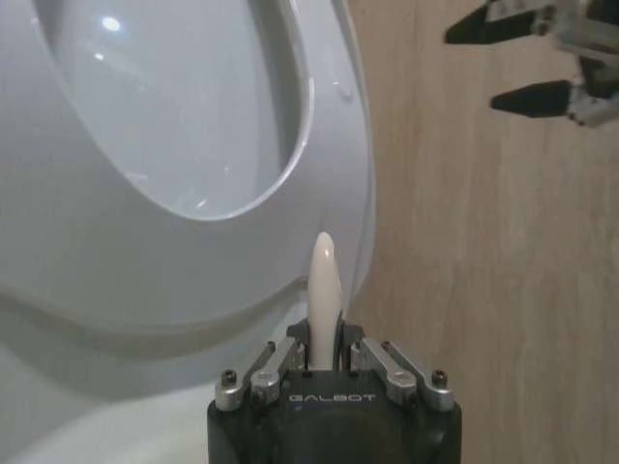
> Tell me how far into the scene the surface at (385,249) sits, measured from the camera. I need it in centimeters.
Around 70.7 centimetres.
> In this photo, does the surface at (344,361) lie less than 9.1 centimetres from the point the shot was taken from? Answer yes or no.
no
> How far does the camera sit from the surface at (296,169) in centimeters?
Its depth is about 28.2 centimetres.
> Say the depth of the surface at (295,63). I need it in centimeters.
Maybe 30.9 centimetres.
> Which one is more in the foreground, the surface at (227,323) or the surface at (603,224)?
The surface at (227,323).
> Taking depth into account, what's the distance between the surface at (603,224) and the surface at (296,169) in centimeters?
Roughly 45.3 centimetres in a straight line.
